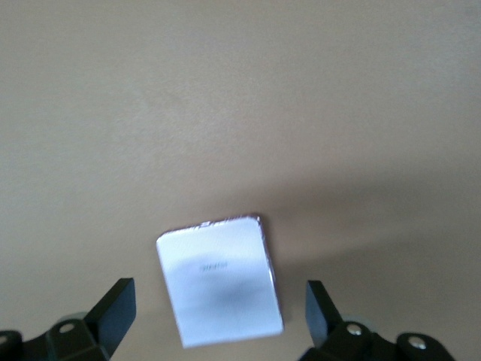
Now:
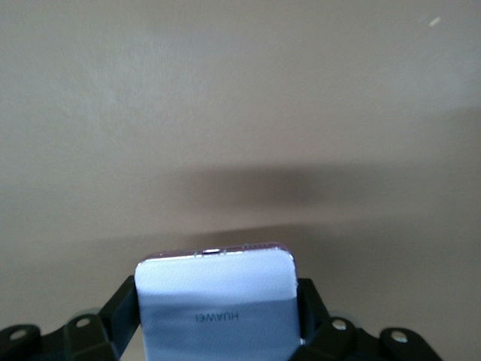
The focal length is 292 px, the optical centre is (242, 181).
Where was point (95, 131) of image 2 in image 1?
[140, 108]
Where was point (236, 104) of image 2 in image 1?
[262, 52]
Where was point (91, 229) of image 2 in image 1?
[152, 199]
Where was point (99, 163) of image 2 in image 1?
[149, 136]
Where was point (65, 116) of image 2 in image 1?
[113, 100]
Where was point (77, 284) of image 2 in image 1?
[148, 256]
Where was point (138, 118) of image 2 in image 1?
[176, 87]
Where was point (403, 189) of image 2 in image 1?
[454, 95]
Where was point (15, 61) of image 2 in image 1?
[67, 64]
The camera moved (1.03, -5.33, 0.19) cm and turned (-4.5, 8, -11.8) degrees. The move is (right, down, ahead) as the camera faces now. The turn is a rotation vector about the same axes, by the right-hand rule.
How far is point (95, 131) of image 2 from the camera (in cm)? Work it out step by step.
Same point in image 1: (140, 108)
Lens distortion: small
Corrected for the turn = (140, 108) rotated by (4.5, -8, 11.8) degrees = (110, 52)
Shift in y = 52 - 131 = -79 px
Pixels from centre = 52 - 181 = -129 px
Depth = (focal length · move down - pixels from centre · move ahead) / shift = (292 · (-5.33) - (-129) · 0.19) / (-79) = (-1556.36 - (-24.51)) / (-79) = -1531.85 / (-79) = 19.4 cm
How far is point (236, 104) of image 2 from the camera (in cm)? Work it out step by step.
Same point in image 1: (262, 52)
Lens distortion: small
Corrected for the turn = (262, 52) rotated by (4.5, -8, 11.8) degrees = (251, 28)
Shift in y = 28 - 104 = -76 px
Pixels from centre = 28 - 181 = -153 px
Depth = (focal length · move down - pixels from centre · move ahead) / shift = (292 · (-5.33) - (-153) · 0.19) / (-76) = (-1556.36 - (-29.07)) / (-76) = -1527.29 / (-76) = 20.1 cm
